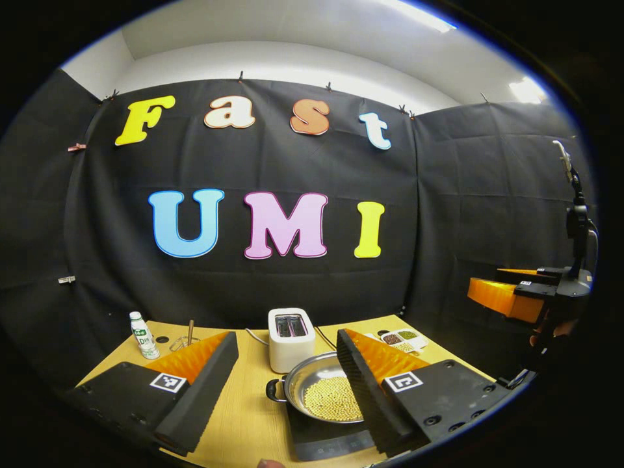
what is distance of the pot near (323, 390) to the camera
approx. 34.7 centimetres
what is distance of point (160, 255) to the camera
approx. 71.0 centimetres
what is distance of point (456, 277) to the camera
approx. 87.2 centimetres
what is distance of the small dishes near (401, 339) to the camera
approx. 60.2 centimetres
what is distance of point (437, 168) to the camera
approx. 96.1 centimetres
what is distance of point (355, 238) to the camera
approx. 100.5 centimetres
